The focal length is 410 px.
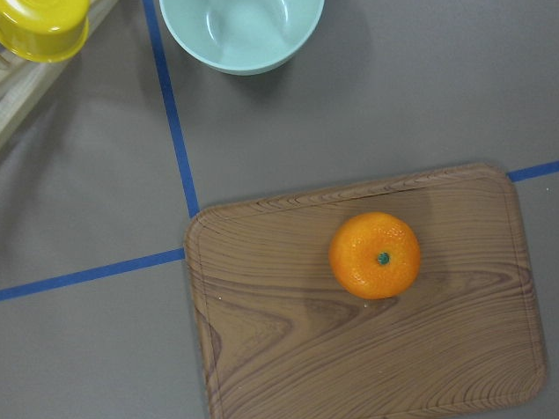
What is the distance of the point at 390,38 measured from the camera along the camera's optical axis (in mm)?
389

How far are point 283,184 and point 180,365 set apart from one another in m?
0.190

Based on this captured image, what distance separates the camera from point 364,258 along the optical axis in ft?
1.034

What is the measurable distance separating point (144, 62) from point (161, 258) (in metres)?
0.186

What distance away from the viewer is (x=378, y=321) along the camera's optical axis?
35.6 centimetres

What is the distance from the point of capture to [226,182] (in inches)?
15.03

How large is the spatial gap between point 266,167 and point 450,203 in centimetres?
16.9

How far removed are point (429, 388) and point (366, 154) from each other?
8.39 inches

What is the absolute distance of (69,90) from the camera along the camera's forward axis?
389 millimetres

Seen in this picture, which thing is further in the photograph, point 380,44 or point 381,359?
point 380,44

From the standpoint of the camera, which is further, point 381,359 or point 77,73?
point 77,73

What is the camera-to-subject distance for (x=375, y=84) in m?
0.386

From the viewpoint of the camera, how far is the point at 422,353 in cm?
35.3

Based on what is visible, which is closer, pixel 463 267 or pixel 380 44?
pixel 463 267

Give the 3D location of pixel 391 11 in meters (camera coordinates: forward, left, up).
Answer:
(0.390, -0.106, 0.189)

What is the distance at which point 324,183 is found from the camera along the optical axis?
38.1 cm

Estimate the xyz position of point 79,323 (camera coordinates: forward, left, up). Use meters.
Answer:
(0.375, 0.184, -0.105)

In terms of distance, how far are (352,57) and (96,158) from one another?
0.259 meters

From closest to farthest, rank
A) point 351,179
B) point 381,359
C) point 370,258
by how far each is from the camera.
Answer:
point 370,258 < point 381,359 < point 351,179

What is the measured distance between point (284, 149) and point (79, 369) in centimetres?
27.6

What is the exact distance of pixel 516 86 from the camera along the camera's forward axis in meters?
0.383

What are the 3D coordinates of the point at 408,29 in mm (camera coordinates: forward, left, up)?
(389, -123, 171)

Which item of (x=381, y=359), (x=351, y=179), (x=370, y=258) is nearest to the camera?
(x=370, y=258)
